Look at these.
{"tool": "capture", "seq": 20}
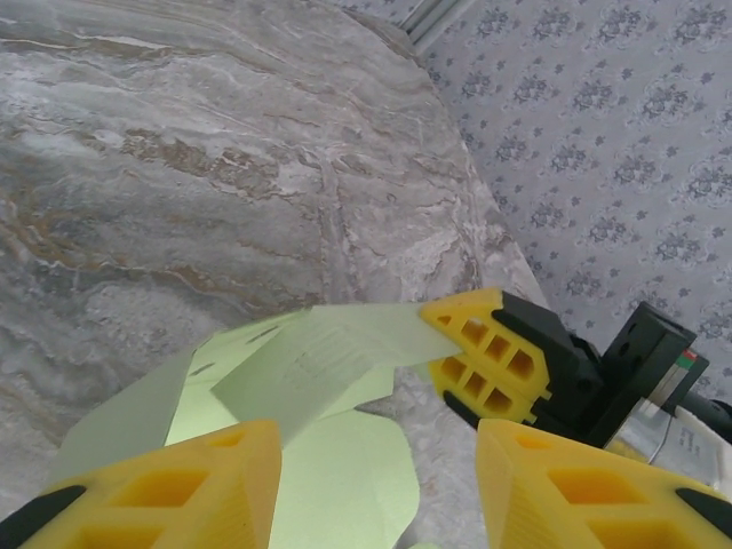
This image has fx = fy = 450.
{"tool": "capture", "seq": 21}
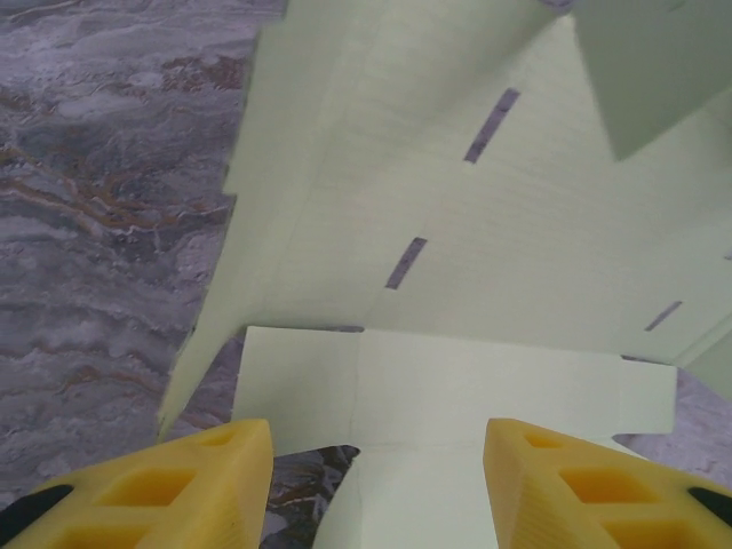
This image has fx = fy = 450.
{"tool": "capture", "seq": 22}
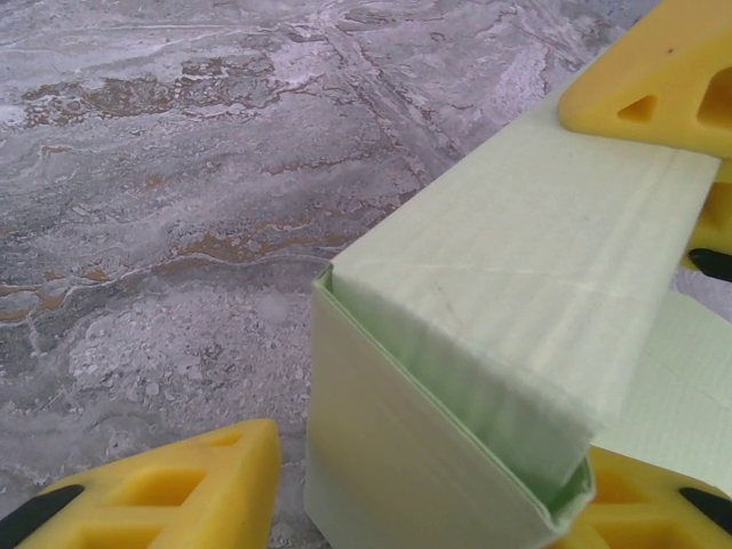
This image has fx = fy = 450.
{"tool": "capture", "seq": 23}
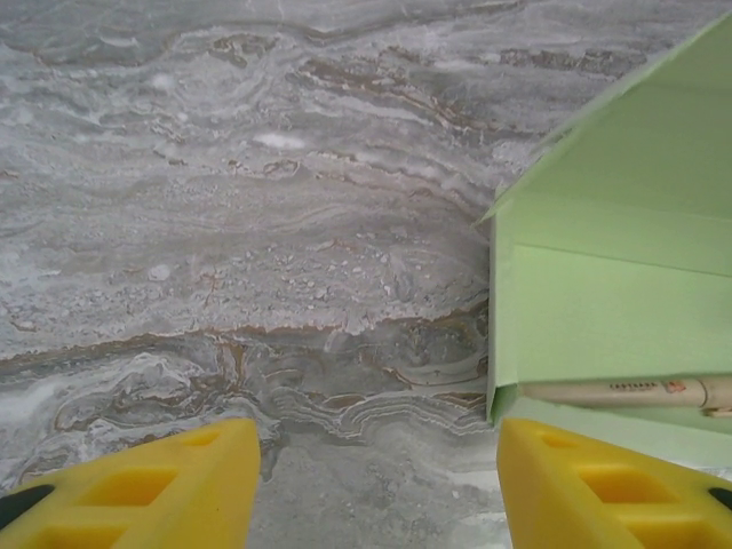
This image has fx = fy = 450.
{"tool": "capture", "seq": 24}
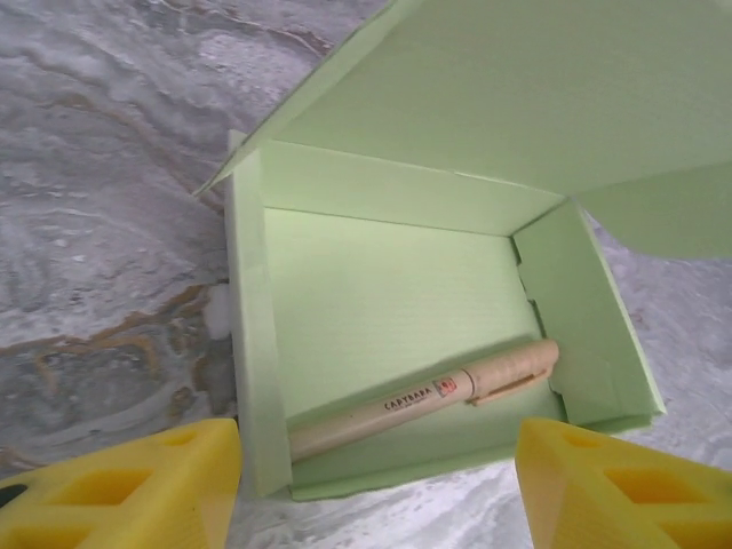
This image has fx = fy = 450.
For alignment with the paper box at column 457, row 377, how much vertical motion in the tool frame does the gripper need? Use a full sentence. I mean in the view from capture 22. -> The gripper's vertical error to the paper box at column 457, row 377, expressed in its own frame, is 38 millimetres up.
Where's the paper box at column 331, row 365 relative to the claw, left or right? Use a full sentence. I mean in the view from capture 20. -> Compared with the jaws, the paper box at column 331, row 365 is off to the left.
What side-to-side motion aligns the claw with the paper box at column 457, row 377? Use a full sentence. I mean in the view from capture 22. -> To be in line with the paper box at column 457, row 377, the fingertips should slide 9 millimetres right.
